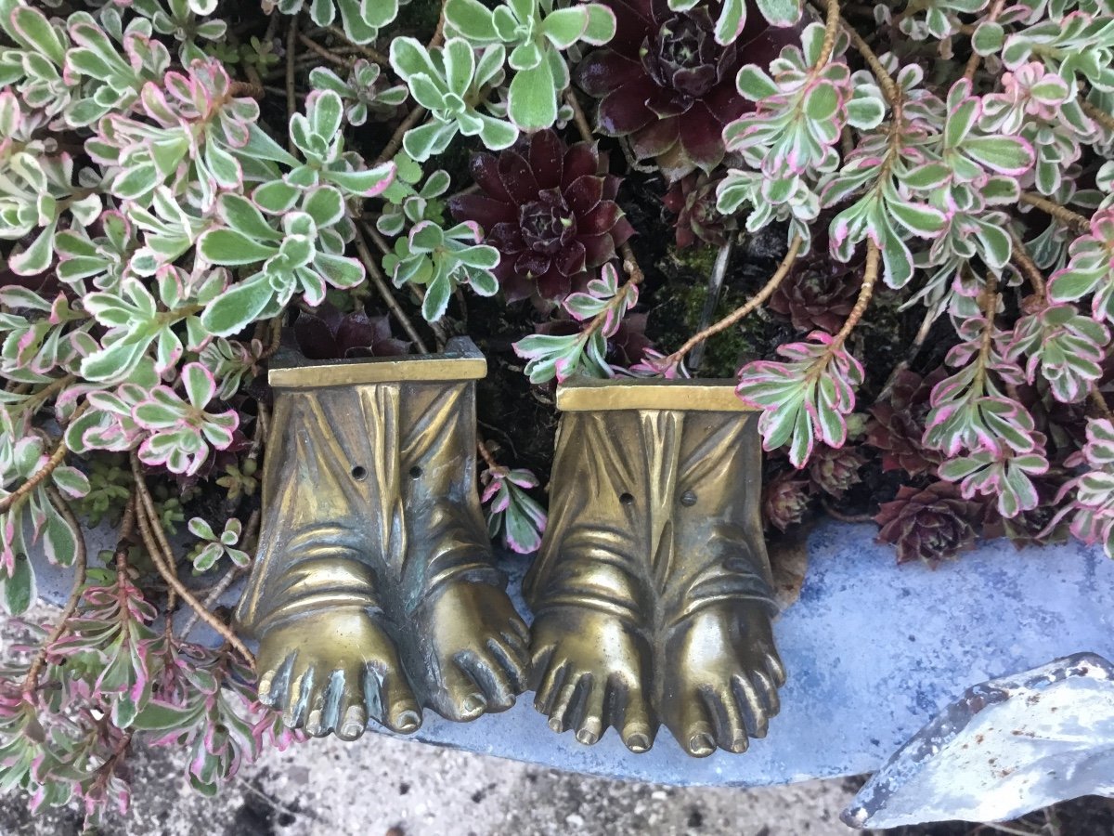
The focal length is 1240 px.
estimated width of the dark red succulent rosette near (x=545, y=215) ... 1.6 inches.
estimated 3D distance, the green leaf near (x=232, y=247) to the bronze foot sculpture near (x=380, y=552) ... 3.6 inches.
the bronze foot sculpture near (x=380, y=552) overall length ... 3.7 inches.
